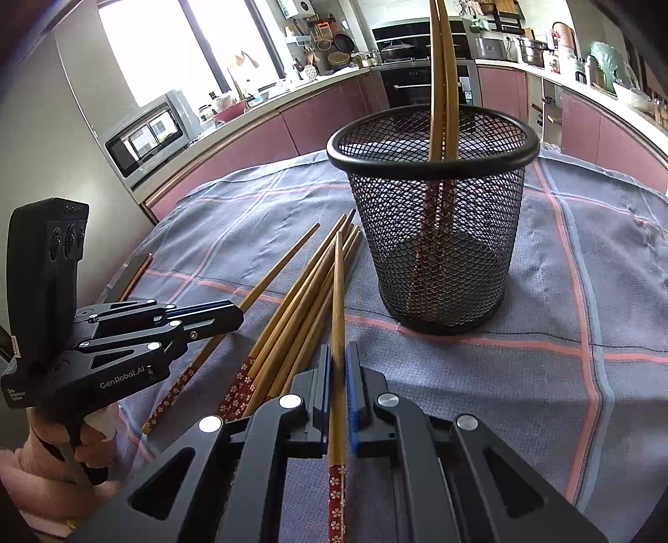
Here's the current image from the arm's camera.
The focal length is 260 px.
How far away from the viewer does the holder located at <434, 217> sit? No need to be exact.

I'd say 3 inches.

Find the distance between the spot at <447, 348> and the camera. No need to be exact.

Close to 5 inches.

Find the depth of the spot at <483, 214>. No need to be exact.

Its depth is about 3 inches.

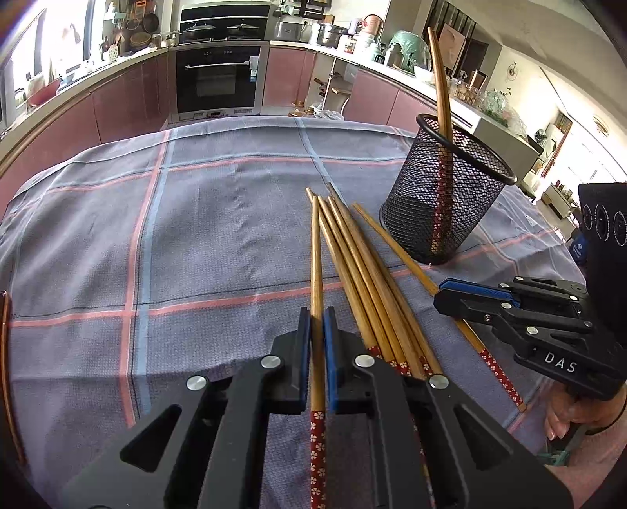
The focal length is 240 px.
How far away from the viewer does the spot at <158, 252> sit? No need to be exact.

I'd say 6 inches.

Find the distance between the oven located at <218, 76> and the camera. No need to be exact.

Close to 64 inches.

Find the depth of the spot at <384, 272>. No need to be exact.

Its depth is about 7 inches.

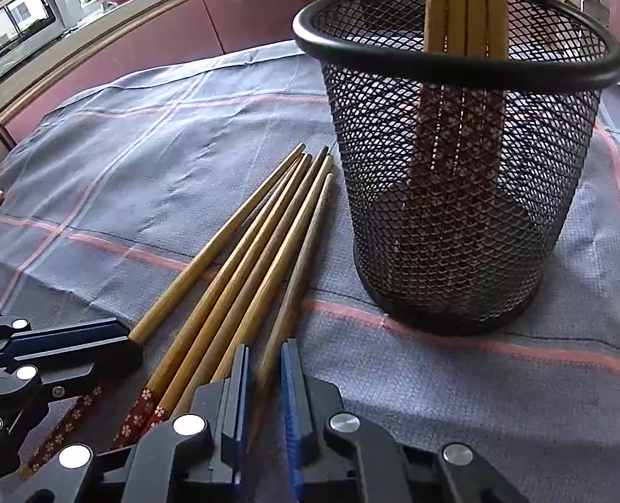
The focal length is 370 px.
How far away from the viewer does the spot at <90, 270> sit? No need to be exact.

I'd say 7 inches.

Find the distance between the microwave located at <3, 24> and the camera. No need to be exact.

Close to 20 inches.

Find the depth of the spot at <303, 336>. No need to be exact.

Its depth is about 5 inches.

